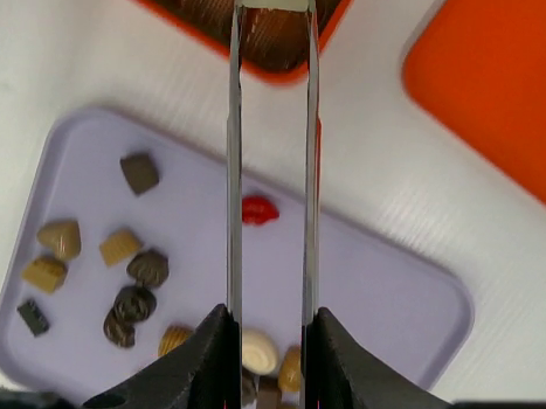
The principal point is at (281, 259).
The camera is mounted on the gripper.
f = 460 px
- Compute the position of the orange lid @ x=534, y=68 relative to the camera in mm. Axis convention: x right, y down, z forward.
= (152, -115, 272)
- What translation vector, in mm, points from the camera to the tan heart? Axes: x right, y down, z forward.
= (-150, -16, 308)
